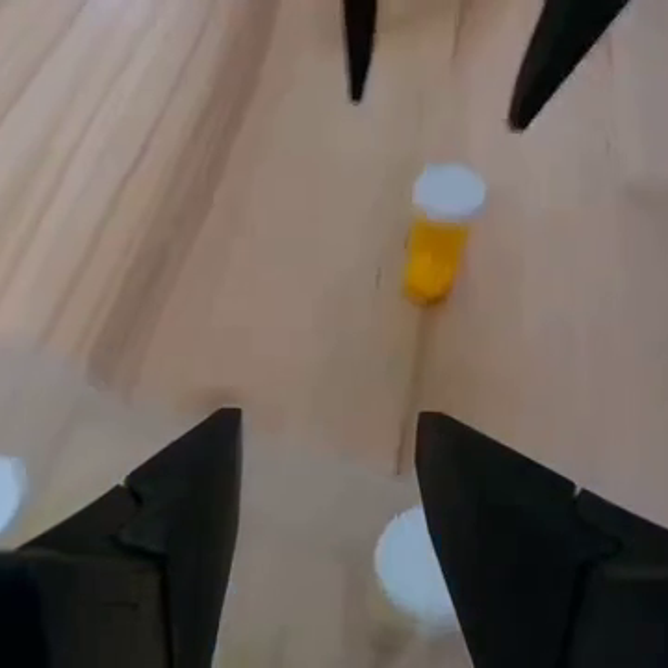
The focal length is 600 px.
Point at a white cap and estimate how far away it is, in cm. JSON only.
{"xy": [449, 186], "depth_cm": 22.2}
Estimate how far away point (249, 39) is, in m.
0.373
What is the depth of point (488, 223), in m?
0.286
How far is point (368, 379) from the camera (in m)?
0.245
